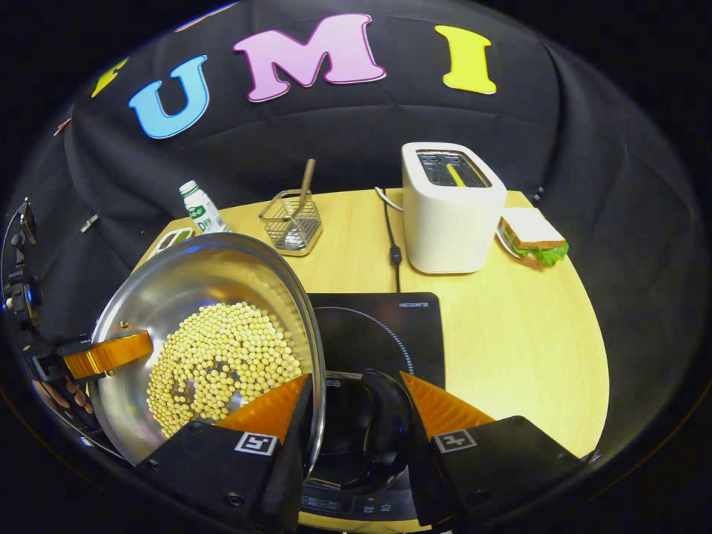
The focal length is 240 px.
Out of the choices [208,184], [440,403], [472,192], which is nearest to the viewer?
[440,403]

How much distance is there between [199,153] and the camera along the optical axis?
0.56 m

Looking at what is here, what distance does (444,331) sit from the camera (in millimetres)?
293

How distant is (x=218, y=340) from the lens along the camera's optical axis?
182mm

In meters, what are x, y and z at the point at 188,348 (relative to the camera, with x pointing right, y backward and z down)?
(-0.165, -0.177, 0.090)

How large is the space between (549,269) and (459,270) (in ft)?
0.62

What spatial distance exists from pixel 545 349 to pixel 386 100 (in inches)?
27.75

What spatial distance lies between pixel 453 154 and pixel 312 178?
1.535 ft

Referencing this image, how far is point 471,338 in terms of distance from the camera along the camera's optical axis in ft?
0.91

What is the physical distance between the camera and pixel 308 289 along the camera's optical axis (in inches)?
15.32

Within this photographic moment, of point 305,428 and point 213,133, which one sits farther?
point 213,133

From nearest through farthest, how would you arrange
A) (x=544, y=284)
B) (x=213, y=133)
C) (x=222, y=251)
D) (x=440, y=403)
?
(x=440, y=403) → (x=222, y=251) → (x=544, y=284) → (x=213, y=133)

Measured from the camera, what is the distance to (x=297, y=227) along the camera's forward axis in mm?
410

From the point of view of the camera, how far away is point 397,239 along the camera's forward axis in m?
0.44

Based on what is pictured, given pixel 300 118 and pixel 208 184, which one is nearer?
pixel 300 118

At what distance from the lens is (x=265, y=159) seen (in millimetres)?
626

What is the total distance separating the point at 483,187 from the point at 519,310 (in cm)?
20.8

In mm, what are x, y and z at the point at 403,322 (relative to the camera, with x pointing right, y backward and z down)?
(56, -268, 74)

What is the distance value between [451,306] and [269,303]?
0.821 feet

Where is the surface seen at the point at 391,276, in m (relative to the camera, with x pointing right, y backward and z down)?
(0.058, -0.381, 0.017)

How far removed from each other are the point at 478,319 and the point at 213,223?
0.55 meters

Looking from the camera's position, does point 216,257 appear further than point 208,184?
No

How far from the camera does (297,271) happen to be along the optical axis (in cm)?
42.3
